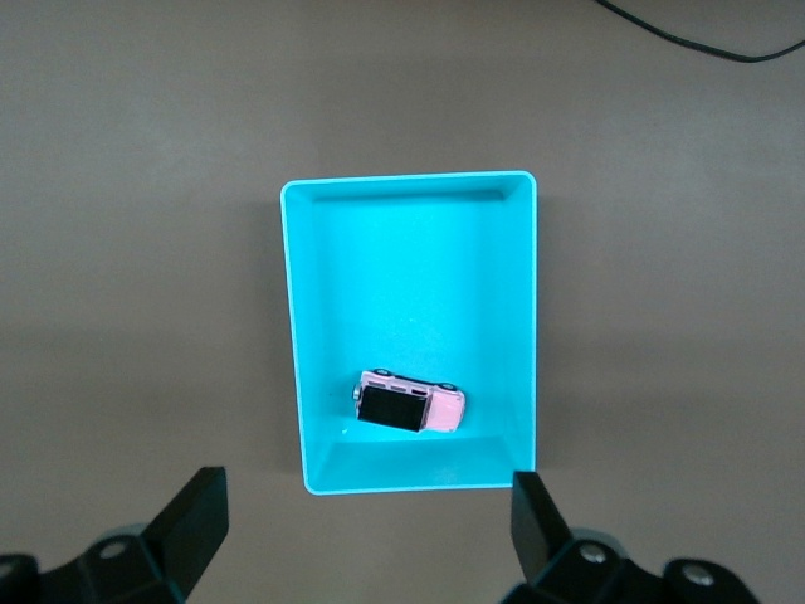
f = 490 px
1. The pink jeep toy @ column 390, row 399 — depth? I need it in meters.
0.537 meters
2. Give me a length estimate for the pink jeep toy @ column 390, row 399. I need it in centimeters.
12.7 centimeters
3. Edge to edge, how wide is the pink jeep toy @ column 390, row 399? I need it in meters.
0.057 meters
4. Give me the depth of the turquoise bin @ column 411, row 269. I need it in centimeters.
56.0 centimeters
